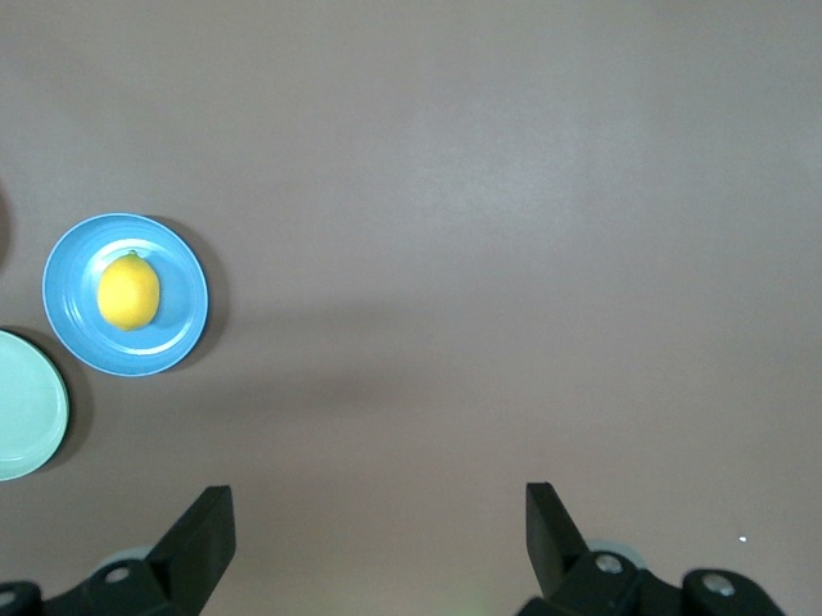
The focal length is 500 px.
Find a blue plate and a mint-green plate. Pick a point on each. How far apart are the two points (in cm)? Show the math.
Blue plate: at (149, 349), depth: about 61.6 cm
Mint-green plate: at (32, 388), depth: about 62.2 cm
Difference across the image: about 16.0 cm
Depth difference = 62.2 - 61.6 = 0.6 cm
Straight-line distance = sqrt(difference across the image^2 + depth difference^2) = sqrt(16.0^2 + 0.6^2) = 16.0 cm
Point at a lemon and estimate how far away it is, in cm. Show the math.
Location: (130, 285)
Edge pixels: (104, 318), (153, 269)
Span in pixels = sqrt((153 - 104)^2 + (318 - 269)^2) = 69 px
Actual span: about 7.6 cm
Depth = focal length * actual span / span in pixels = 500 * 7.6 / 69 = 55.1 cm
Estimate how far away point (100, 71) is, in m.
0.578
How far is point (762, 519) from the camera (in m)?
0.655
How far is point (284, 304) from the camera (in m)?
0.617
